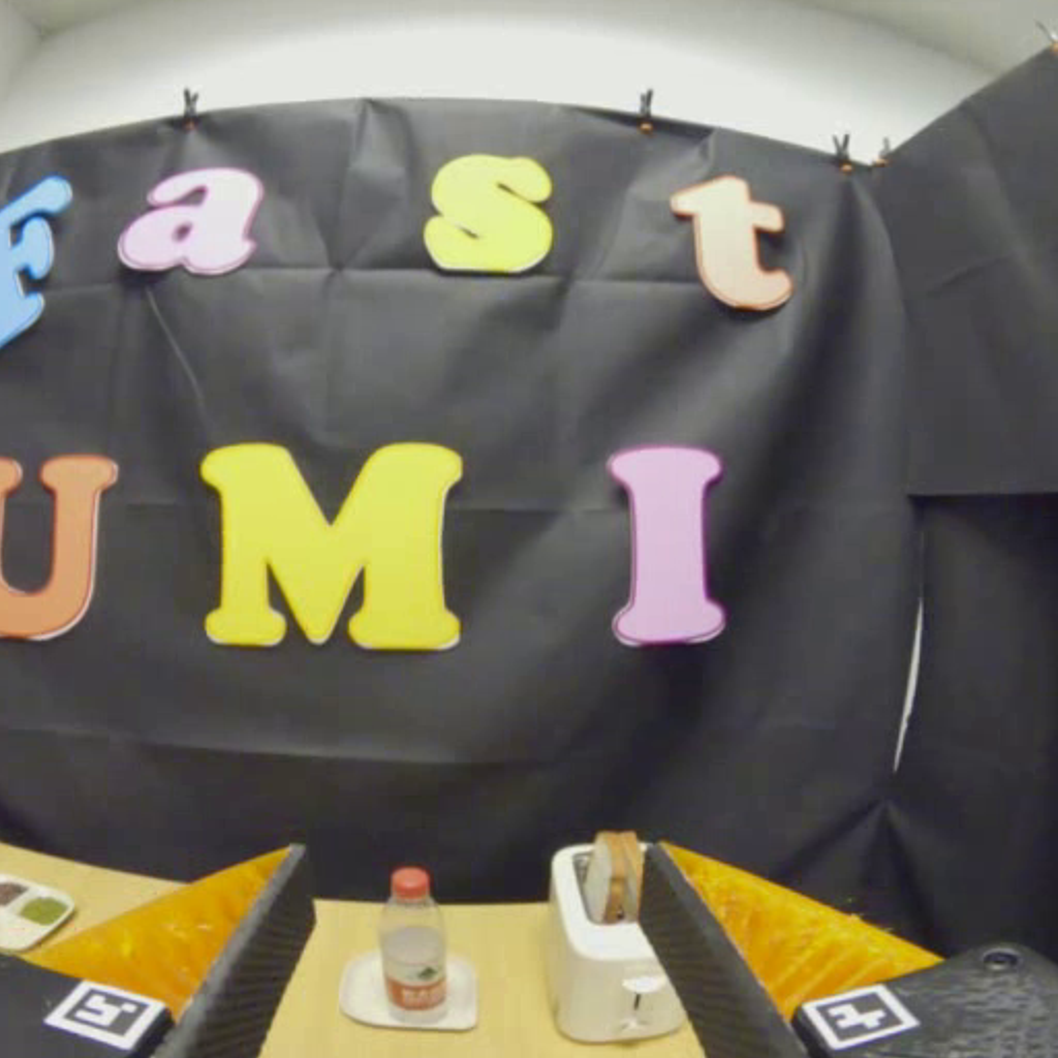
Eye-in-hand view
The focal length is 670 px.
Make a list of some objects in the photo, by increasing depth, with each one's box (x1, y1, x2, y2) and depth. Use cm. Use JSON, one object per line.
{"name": "white toaster", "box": [543, 845, 684, 1044], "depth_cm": 44.0}
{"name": "plastic bottle", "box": [380, 866, 446, 1017], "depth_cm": 48.0}
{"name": "white tray", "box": [339, 951, 477, 1031], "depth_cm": 53.8}
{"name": "bread slice", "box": [595, 831, 645, 924], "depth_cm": 55.1}
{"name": "purple letter", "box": [118, 167, 262, 275], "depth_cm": 88.1}
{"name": "yellow letter", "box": [200, 442, 461, 651], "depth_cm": 89.1}
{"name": "purple letter", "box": [608, 446, 725, 645], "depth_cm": 91.3}
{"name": "yellow letter", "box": [424, 155, 554, 273], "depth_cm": 92.7}
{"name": "orange letter", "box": [670, 176, 794, 310], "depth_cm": 94.5}

